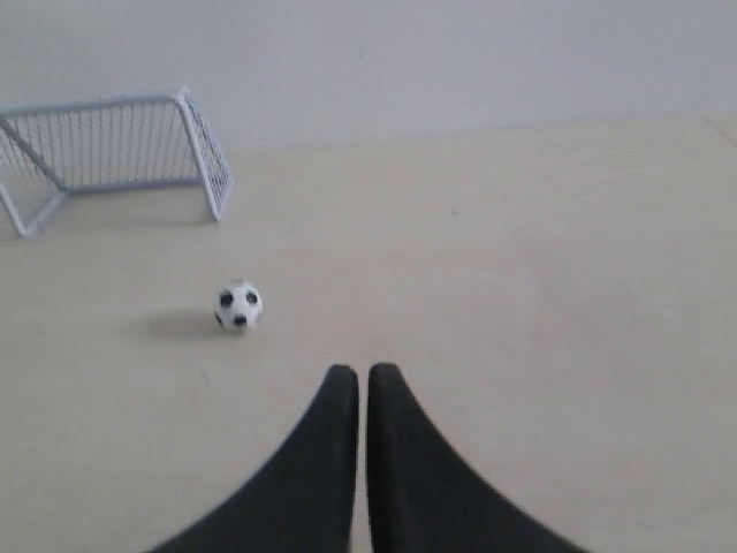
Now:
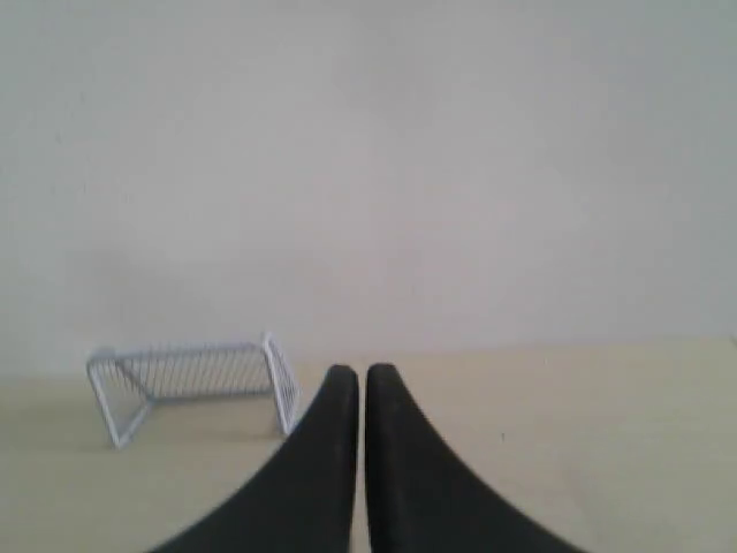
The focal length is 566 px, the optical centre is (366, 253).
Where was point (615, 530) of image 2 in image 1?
[570, 280]
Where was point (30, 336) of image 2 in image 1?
out of view
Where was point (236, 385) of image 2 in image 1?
[161, 175]
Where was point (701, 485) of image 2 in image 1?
[664, 240]
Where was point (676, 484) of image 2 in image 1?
[637, 240]
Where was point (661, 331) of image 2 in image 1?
[630, 109]
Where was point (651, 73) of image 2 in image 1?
out of view
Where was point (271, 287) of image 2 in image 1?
[192, 58]
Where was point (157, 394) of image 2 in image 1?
[69, 182]
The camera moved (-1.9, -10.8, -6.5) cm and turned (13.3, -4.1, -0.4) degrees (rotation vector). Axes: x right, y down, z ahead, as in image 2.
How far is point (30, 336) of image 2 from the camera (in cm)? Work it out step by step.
Same point in image 1: out of view, so can't triangulate
Depth ≈ 80.5 cm
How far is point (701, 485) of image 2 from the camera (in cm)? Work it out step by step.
Same point in image 1: (664, 240)
Lens distortion: small
Without the rotation = (664, 240) rotated by (-13.3, 4.1, 0.4) degrees = (725, 378)
Disparity in y = 378 - 485 = -107 px
Pixels from centre = 378 - 253 = 125 px
Depth = (focal length · move down - pixels from centre · move ahead) / disparity = (566 · (-10.8) - 125 · (-6.5)) / (-107) = (-6112.8 - (-812.5)) / (-107) = -5300.3 / (-107) = 49.5 cm
